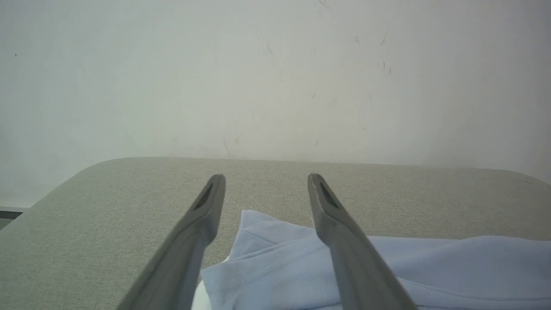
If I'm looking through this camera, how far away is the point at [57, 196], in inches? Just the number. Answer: 13.1
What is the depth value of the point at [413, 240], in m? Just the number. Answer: 0.254
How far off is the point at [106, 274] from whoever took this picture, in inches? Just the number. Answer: 8.4
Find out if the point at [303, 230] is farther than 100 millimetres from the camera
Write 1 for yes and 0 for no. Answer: 1
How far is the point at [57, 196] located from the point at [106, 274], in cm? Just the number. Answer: 22.1
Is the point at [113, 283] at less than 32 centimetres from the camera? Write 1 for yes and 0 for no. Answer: 1
